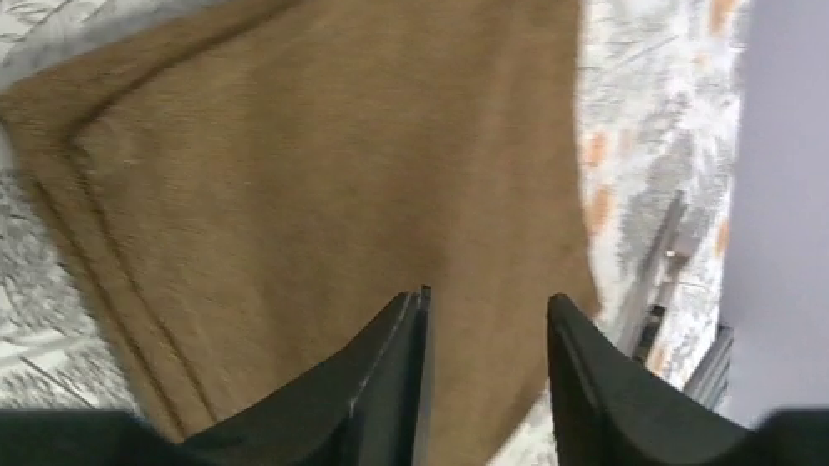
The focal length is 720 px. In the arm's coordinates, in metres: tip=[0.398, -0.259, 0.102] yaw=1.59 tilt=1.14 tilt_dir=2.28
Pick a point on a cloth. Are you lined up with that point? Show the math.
Cloth: pixel (291, 159)
Spot straight below the gripper: (241, 244)
Error right in the picture: about 0.019 m
Error up in the picture: about 0.020 m
Picture right, in the arm's axes = (cos(yaw), sin(yaw)) = (cos(1.59), sin(1.59)) = (-0.019, 1.000)
Picture up, in the arm's axes = (-sin(yaw), cos(yaw)) = (-1.000, -0.019)
Move = error right * picture right + error up * picture up = 0.019 * (-0.019, 1.000) + 0.020 * (-1.000, -0.019) = (-0.020, 0.019) m
Target = tip + move = (0.398, -0.259) + (-0.020, 0.019) = (0.378, -0.240) m
Length of the move = sqrt((-0.020)^2 + 0.019^2) = 0.028 m
Lined up (within 0.02 m)? 0.028 >= 0.02, so no
